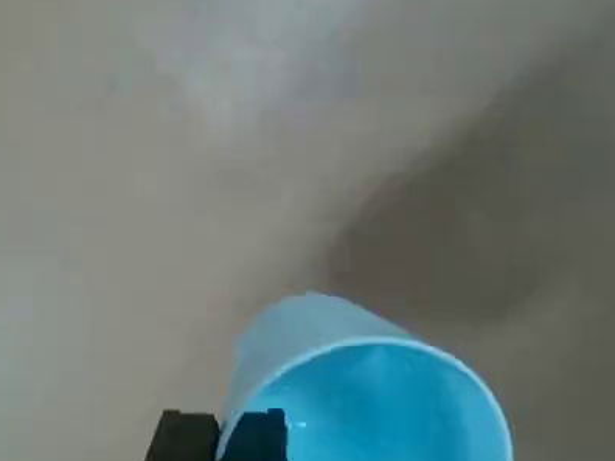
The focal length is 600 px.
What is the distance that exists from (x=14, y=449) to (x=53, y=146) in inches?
7.92

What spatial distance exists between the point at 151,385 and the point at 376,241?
0.154 m

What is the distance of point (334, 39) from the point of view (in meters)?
0.271

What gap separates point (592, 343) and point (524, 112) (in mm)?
121

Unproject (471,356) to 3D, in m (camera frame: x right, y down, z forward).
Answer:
(0.083, 0.065, 0.312)

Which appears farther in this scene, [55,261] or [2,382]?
[2,382]

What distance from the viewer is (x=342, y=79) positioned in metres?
0.275

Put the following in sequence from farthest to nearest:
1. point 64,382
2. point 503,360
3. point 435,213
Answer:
1. point 64,382
2. point 503,360
3. point 435,213

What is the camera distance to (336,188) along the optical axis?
29.1cm

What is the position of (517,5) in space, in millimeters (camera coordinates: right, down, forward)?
(87, -94, 260)

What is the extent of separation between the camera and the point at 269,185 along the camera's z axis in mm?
294

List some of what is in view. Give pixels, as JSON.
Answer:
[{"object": "cup", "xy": [381, 418]}]

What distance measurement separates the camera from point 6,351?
33.9 cm

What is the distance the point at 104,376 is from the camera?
0.338 metres

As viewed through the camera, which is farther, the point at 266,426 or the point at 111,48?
the point at 111,48

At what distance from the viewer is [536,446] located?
0.325 meters

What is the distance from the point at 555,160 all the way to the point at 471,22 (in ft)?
0.237

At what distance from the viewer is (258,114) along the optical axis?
0.930ft
